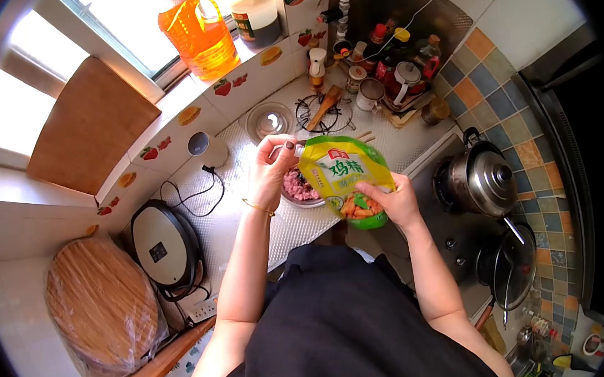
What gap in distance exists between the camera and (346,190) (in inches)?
15.10

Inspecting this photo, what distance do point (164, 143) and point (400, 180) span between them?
2.090 ft

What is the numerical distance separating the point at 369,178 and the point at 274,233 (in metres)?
0.43

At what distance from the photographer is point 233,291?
0.33m

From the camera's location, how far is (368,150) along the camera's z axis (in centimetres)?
28.5

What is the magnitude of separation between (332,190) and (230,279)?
23.5cm

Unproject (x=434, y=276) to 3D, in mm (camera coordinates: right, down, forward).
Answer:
(227, 147, 304)

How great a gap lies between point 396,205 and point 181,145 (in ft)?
2.12

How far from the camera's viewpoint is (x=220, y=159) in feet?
2.32

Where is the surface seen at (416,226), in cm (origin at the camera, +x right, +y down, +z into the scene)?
(19.3, 6.2, 33.2)

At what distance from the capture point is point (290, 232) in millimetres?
707

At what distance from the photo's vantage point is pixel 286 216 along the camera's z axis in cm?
70.9

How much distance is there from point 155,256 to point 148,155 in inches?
13.12

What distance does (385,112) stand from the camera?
2.398 feet

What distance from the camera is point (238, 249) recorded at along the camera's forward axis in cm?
33.5

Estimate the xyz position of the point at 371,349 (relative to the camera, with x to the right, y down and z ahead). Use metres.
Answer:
(0.073, 0.168, 0.176)

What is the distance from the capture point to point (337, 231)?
139.4cm

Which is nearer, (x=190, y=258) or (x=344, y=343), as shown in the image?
(x=344, y=343)

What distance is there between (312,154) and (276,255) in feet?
1.49
